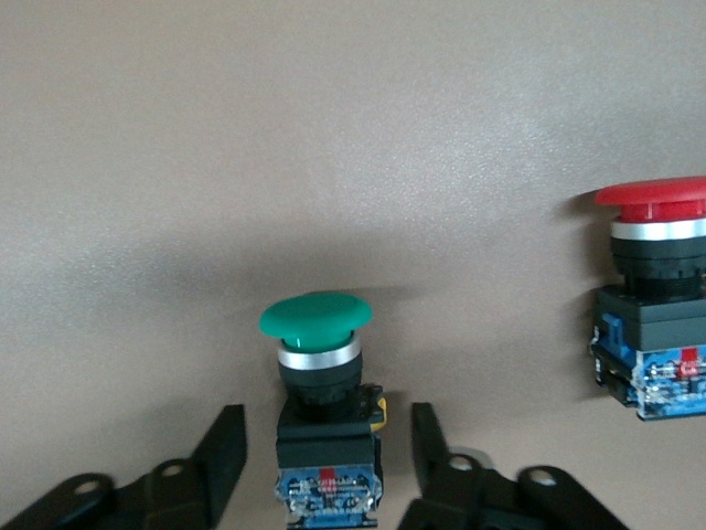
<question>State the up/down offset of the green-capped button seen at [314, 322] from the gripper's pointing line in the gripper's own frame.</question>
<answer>Just 1.8 inches up.</answer>
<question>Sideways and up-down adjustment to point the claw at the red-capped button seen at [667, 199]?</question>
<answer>Shift 4.2 inches right and 3.3 inches up.</answer>
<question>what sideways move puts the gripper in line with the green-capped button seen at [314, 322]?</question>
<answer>Estimate: 0.1 inches left.</answer>
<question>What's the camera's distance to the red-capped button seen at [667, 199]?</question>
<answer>It's roughly 5.1 inches from the lens.</answer>
